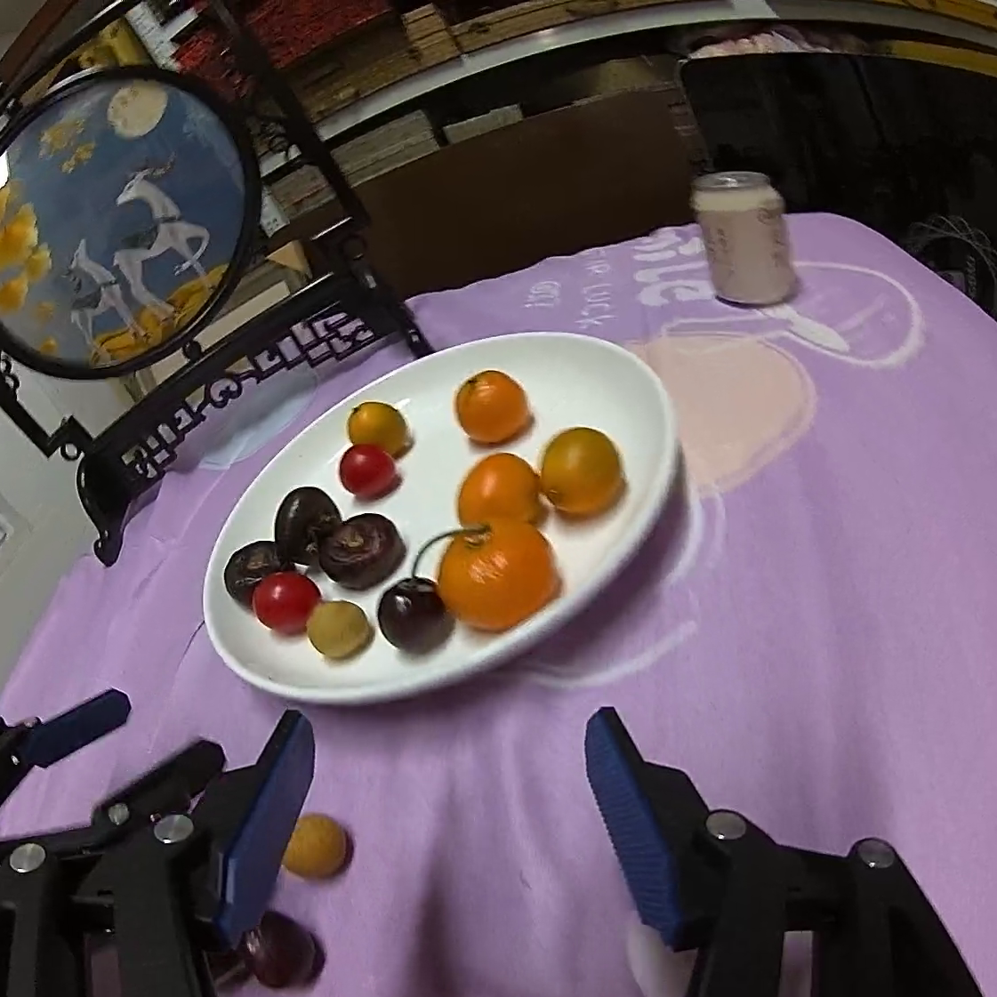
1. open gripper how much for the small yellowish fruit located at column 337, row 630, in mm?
I'd put it at 27 mm.
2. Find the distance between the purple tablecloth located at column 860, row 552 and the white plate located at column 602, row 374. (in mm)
roughly 162 mm
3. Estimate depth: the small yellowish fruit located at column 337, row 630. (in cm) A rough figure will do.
Roughly 23 cm.
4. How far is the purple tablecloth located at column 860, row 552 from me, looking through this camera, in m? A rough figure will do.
Looks like 0.16 m.
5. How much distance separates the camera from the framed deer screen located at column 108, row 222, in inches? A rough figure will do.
13 in or so.
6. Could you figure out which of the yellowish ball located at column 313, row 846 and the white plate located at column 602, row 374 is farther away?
Probably the white plate.
